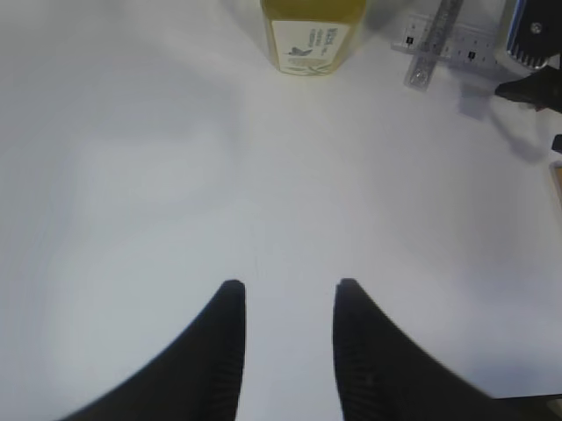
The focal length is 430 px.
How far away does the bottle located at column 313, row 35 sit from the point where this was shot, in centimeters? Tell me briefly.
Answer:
Around 25.7 cm.
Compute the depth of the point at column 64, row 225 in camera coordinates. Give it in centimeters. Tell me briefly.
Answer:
Roughly 37.1 cm from the viewpoint.
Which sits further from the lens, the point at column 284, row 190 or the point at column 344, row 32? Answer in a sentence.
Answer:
The point at column 284, row 190, it's more distant.
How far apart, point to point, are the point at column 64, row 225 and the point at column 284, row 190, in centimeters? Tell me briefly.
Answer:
Estimated: 19.0 cm.
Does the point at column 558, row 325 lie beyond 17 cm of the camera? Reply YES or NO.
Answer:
YES.
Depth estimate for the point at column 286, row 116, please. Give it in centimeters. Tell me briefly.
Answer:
36.3 cm, roughly.
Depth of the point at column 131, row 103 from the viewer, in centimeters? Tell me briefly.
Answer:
Depth: 36.5 cm.
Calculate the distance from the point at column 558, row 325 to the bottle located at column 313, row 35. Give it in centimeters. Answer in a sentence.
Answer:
They're about 31.6 cm apart.
